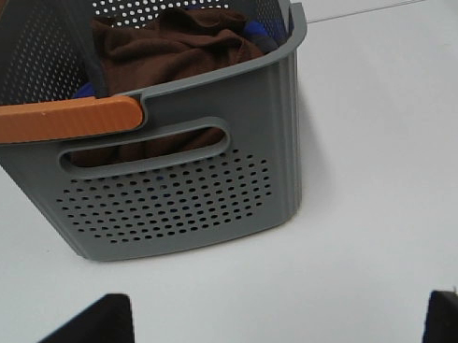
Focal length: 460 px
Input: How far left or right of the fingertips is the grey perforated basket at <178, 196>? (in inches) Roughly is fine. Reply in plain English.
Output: The TCP must translate sideways to align with the grey perforated basket at <178, 196>, by 3 inches to the left.
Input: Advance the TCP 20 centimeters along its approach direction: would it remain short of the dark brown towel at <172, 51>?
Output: Yes.
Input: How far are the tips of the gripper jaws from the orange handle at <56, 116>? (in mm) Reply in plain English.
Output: The straight-line distance between the gripper tips and the orange handle at <56, 116> is 238 millimeters.
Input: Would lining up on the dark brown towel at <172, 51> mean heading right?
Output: No.
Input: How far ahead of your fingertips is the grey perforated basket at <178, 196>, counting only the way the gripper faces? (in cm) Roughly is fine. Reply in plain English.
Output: For the fingertips to be even with the grey perforated basket at <178, 196>, the arm must advance 26 centimeters.
